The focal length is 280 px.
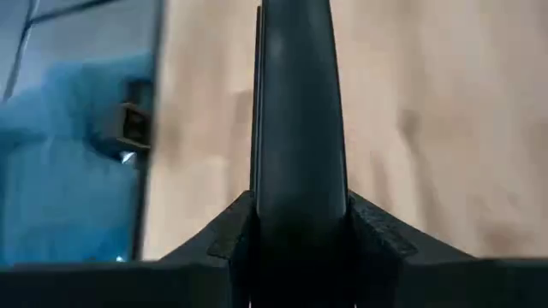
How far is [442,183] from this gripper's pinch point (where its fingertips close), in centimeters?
18.0

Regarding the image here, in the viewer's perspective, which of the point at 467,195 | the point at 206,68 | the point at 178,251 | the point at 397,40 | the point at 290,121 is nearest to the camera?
the point at 178,251

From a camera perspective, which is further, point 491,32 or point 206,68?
point 206,68

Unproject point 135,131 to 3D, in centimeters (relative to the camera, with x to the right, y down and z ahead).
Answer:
(-15.1, -2.5, 30.6)

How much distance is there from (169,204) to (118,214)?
6.9 centimetres

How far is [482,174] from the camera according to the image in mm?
225

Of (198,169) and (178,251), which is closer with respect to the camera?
(178,251)

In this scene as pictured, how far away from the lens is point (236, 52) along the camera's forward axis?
13.04 inches

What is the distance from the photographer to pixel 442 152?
0.782 ft

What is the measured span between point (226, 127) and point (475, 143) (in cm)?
23.5

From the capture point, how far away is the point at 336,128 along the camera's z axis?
91 millimetres

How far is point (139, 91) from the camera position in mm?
345

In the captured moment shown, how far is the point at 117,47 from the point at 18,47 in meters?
0.22

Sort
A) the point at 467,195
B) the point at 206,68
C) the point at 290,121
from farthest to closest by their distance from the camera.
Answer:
1. the point at 206,68
2. the point at 467,195
3. the point at 290,121

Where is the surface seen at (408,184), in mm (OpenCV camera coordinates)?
(116, 26, 239)

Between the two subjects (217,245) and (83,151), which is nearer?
(217,245)

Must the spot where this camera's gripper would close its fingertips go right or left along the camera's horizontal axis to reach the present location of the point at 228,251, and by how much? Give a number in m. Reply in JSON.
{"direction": "left", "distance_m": 0.020}

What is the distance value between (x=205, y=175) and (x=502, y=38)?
0.31m

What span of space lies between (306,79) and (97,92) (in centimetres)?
38.5

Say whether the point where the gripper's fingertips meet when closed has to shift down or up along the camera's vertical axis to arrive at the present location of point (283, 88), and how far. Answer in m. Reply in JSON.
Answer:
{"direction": "up", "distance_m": 0.041}

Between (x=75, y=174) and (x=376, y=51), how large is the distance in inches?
15.15

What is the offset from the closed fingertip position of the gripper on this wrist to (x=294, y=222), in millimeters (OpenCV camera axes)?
(-4, 1, -28)

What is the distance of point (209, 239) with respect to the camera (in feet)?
0.21

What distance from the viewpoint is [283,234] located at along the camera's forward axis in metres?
0.08

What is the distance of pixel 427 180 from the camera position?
23.6 cm

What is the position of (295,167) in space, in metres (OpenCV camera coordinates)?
(0.007, 0.004, 0.086)

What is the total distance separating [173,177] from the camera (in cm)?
30.7
